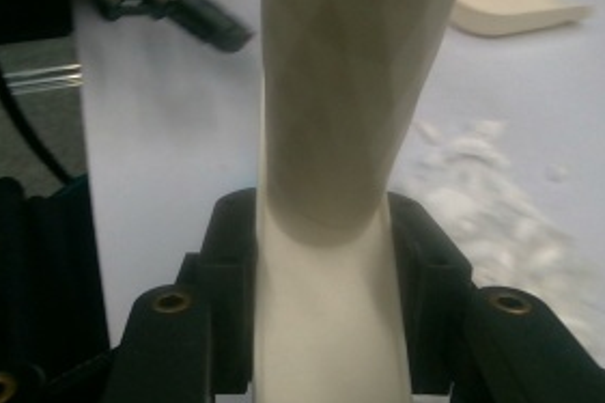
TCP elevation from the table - 96 millimetres
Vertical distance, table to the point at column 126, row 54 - 0 millimetres
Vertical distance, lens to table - 193 millimetres
